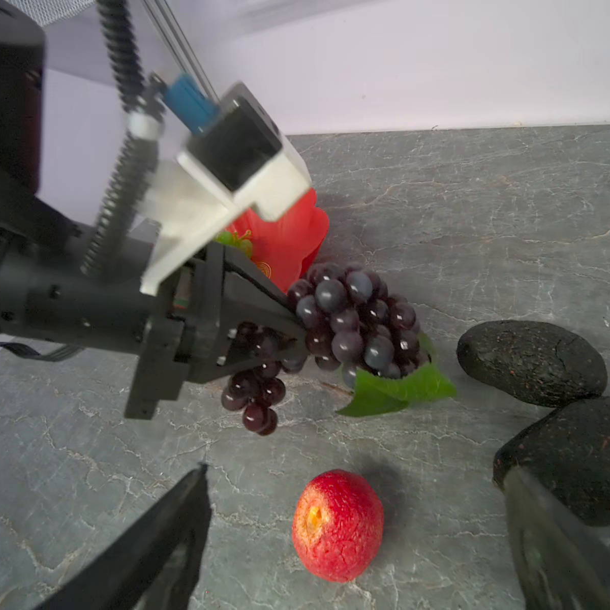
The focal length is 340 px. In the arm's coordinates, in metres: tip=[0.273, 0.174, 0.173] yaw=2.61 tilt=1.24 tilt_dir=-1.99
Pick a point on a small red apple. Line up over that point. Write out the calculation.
Small red apple: at (338, 517)
Spot straight below the gripper: (437, 569)
Error right in the image ≈ -0.045 m
Error up in the image ≈ 0.019 m
Image right, in the arm's axes = (cos(yaw), sin(yaw)) = (cos(2.61), sin(2.61)) = (-0.862, 0.507)
Image up, in the arm's axes = (-sin(yaw), cos(yaw)) = (-0.507, -0.862)
Move = error right × image right + error up × image up = -0.045 × (-0.862, 0.507) + 0.019 × (-0.507, -0.862) = (0.029, -0.039) m
Target = tip + move = (0.273, 0.174) + (0.029, -0.039) = (0.302, 0.135) m
Length of the move = √(0.029² + (-0.039)²) = 0.049 m
Already lined up (within 0.02 m)? 0.049 ≥ 0.02, so no
